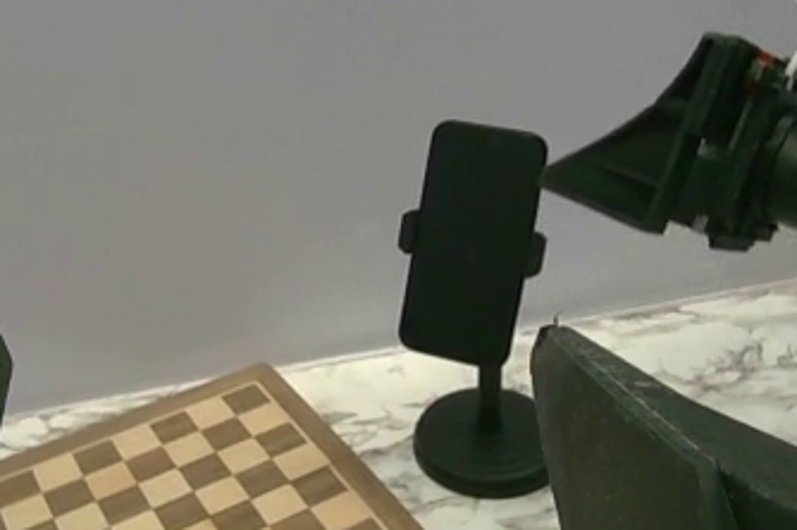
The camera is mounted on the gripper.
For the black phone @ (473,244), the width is 8.5 cm.
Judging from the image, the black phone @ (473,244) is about 14.4 cm long.
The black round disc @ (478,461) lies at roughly 66.8 cm from the camera.
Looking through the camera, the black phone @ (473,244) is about 56.5 cm away.
